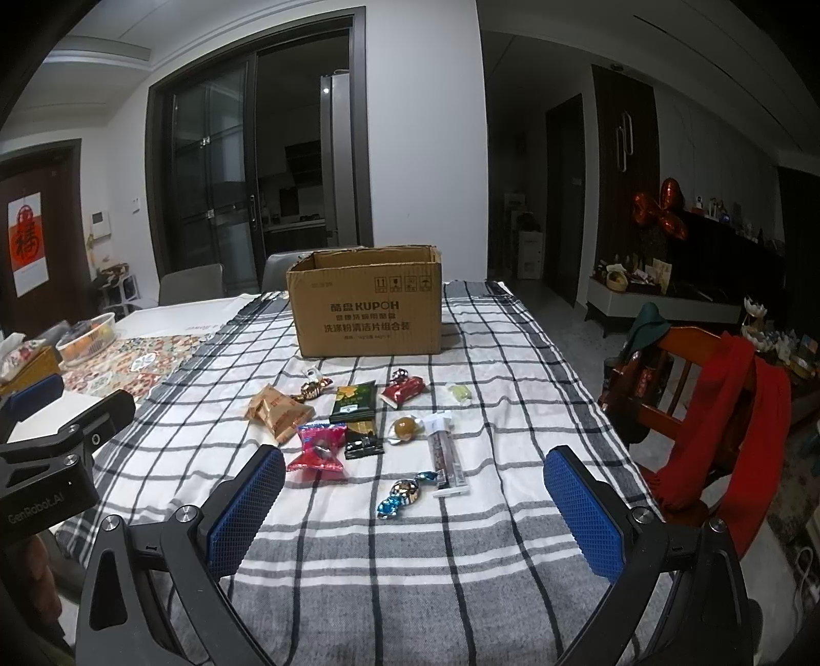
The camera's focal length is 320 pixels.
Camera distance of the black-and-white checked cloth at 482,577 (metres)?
Looks like 0.193 metres.
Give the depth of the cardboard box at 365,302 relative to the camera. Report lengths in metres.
I'd say 0.461 metres.
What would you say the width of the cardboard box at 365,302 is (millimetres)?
Roughly 230 millimetres.
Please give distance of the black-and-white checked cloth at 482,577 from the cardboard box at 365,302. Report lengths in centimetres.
I get 38.5 centimetres.
